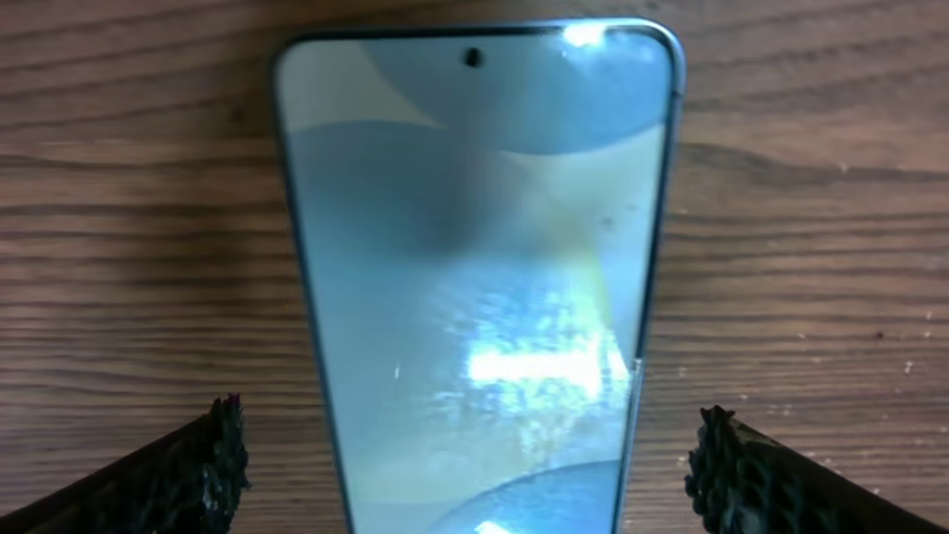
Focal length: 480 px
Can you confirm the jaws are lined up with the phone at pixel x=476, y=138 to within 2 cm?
No.
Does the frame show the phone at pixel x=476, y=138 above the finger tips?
Yes.
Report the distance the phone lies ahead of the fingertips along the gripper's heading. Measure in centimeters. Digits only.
2.2
